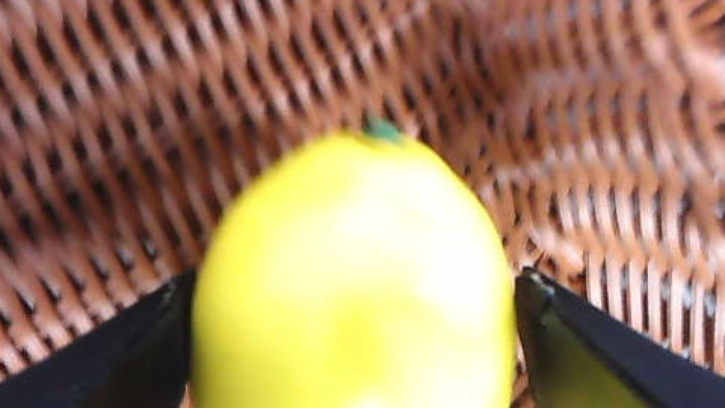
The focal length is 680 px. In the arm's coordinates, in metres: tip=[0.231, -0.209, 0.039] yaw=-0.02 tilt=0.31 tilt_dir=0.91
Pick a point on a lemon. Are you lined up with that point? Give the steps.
Lemon: at (355, 325)
Where the gripper would land: (358, 292)
Error right in the picture ~ -0.006 m
Error up in the picture ~ 0.004 m
Picture right, in the arm's axes = (cos(yaw), sin(yaw)) = (cos(-0.02), sin(-0.02)) = (1.000, -0.020)
Picture up, in the arm's axes = (-sin(yaw), cos(yaw)) = (0.020, 1.000)
Move = error right * picture right + error up * picture up = -0.006 * (1.000, -0.020) + 0.004 * (0.020, 1.000) = (-0.006, 0.004) m
Target = tip + move = (0.231, -0.209) + (-0.006, 0.004) = (0.225, -0.205) m
Distance to move = sqrt((-0.006)**2 + 0.004**2) = 0.007 m
Lined up (within 0.02 m)? 0.007 < 0.02, so yes
